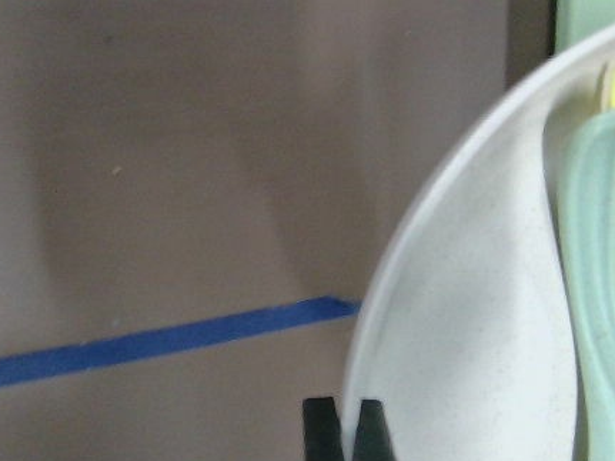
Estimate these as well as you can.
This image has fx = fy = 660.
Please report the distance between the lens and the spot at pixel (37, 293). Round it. 0.22 meters
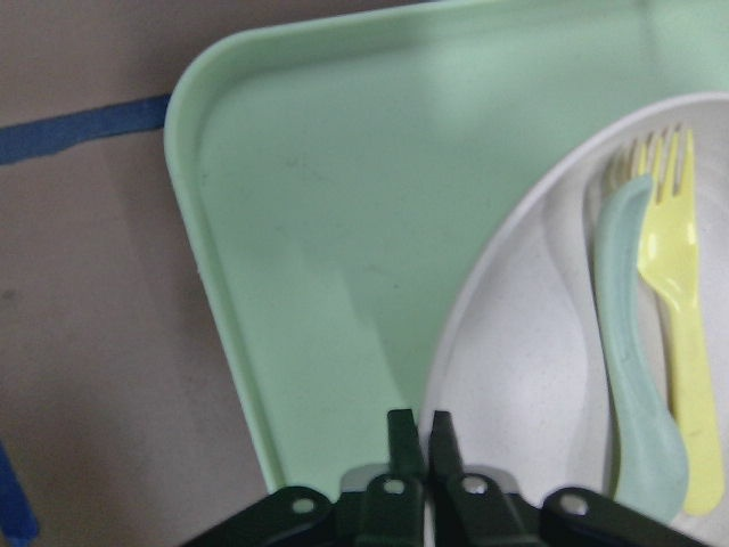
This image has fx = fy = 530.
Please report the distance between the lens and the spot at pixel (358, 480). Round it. 0.13 meters
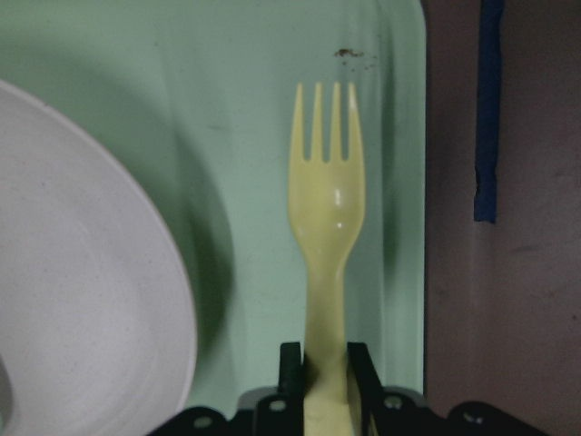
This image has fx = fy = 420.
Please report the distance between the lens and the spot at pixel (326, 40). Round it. 0.17 meters
